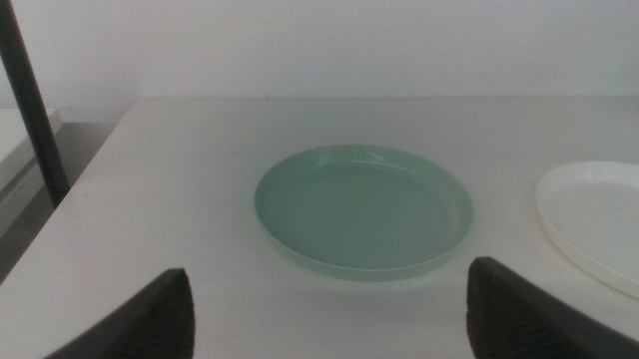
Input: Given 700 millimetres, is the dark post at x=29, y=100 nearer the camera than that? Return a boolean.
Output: true
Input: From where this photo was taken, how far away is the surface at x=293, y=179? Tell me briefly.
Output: Around 446 millimetres.
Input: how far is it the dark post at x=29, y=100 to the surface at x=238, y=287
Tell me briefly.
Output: I get 233 millimetres.
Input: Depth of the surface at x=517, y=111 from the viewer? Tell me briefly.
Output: It's 613 millimetres away.
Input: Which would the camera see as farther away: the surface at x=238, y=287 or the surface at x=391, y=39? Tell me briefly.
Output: The surface at x=391, y=39 is the farther one.
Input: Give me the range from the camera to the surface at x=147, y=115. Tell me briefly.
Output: It's roughly 587 millimetres from the lens.
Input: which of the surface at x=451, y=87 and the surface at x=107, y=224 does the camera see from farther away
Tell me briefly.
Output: The surface at x=451, y=87, by depth.
